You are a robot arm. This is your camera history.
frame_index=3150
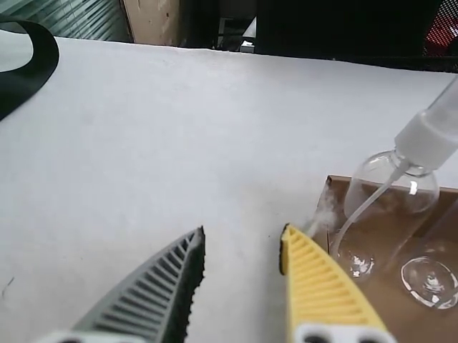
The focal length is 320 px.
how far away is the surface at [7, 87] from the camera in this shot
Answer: Estimated at 37.2 cm.
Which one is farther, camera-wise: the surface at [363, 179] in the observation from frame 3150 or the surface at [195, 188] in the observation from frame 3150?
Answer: The surface at [195, 188] in the observation from frame 3150, by depth.
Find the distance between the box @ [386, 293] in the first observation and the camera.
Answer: 23.3 cm or so.
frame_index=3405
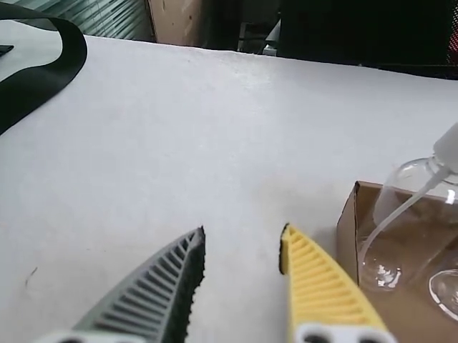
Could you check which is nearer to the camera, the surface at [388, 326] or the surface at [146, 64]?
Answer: The nearer one is the surface at [388, 326].
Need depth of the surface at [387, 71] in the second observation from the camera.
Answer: About 45.0 cm.
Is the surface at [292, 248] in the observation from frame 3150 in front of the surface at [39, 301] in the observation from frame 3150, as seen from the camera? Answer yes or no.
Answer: yes
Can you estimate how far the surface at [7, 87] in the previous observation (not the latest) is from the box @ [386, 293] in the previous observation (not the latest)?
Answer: Around 43.5 cm.
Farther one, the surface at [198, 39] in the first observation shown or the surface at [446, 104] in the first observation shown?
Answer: The surface at [198, 39] in the first observation shown, I'd say.
